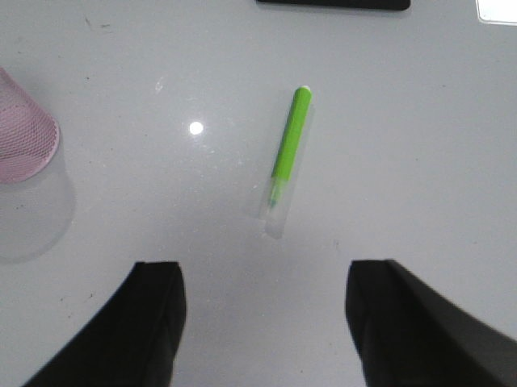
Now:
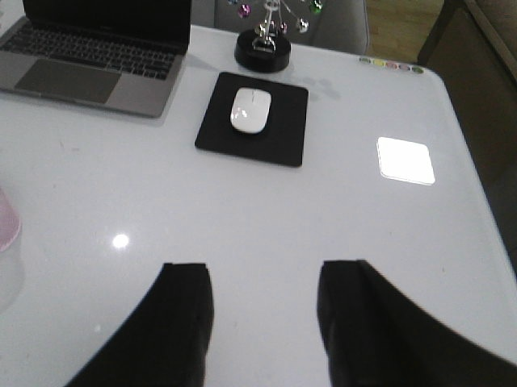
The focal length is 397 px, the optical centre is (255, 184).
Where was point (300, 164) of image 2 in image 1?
[406, 7]
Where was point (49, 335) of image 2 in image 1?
[116, 263]
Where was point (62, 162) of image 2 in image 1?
[92, 45]
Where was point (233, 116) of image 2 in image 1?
out of view
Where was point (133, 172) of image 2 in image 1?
[181, 49]
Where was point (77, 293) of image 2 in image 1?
[139, 212]
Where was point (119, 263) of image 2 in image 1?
[182, 170]
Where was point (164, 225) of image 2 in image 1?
[230, 116]
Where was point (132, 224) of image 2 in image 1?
[191, 119]
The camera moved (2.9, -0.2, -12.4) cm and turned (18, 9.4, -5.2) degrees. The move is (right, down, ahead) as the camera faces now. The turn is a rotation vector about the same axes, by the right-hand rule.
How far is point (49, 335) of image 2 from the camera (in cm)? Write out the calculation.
Same point in image 1: (116, 263)
Lens distortion: small
Corrected for the turn = (116, 263) rotated by (-18, -9.4, 5.2) degrees = (-1, 400)
Disparity in y = 400 - 335 = 65 px
Pixels from centre = 400 - 184 = 216 px
Depth = (focal length * move down - pixels from centre * move ahead) / disparity = (397 * (-0.2) - 216 * (-12.4)) / 65 = (-79.4 - (-2678.4)) / 65 = 2599 / 65 = 40.0 cm
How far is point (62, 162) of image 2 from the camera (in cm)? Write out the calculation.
Same point in image 1: (92, 45)
Lens distortion: small
Corrected for the turn = (92, 45) rotated by (-18, -9.4, 5.2) degrees = (32, 152)
Disparity in x = 32 - 62 = -30 px
Pixels from centre = 32 - 255 = -223 px
Depth = (focal length * move right - pixels from centre * move ahead) / disparity = (397 * 2.9 - (-223) * (-12.4)) / (-30) = (1151.3 - 2765.2) / (-30) = -1613.9 / (-30) = 53.8 cm
